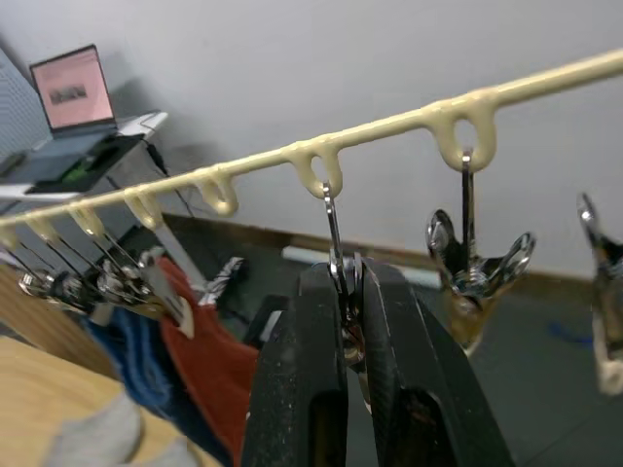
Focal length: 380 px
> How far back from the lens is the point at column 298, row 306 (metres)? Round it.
Roughly 0.08m from the viewpoint.
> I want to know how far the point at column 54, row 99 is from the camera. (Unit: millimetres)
1235mm or so.
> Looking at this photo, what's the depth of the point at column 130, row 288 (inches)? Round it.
Around 7in.
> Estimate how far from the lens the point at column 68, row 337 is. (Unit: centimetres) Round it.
I'd say 49cm.
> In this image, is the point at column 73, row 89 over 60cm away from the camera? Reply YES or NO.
YES
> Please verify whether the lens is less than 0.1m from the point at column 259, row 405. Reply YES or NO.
YES
